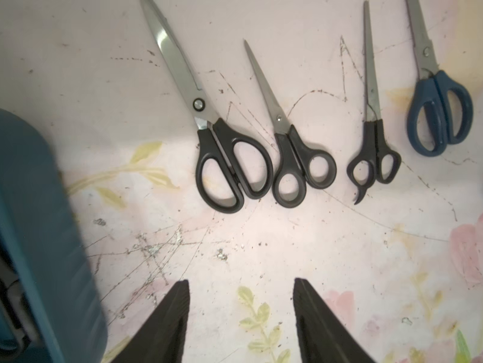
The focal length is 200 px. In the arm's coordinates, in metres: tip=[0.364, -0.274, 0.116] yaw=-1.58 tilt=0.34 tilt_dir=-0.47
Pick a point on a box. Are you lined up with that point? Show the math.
Box: at (18, 220)
Spot straight below the gripper: (226, 218)
Gap right in the image ~ -0.119 m
Gap up in the image ~ 0.026 m
Image right, in the arm's axes = (cos(yaw), sin(yaw)) = (cos(-1.58), sin(-1.58)) = (-0.009, -1.000)
Image up, in the arm's axes = (-sin(yaw), cos(yaw)) = (1.000, -0.009)
Move = gap right * image right + gap up * image up = -0.119 * (-0.009, -1.000) + 0.026 * (1.000, -0.009) = (0.027, 0.119) m
Goal = tip + move = (0.364, -0.274) + (0.027, 0.119) = (0.391, -0.155) m
Length of the move = sqrt(0.027**2 + 0.119**2) = 0.122 m
Lined up (within 0.02 m)? 0.122 >= 0.02, so no
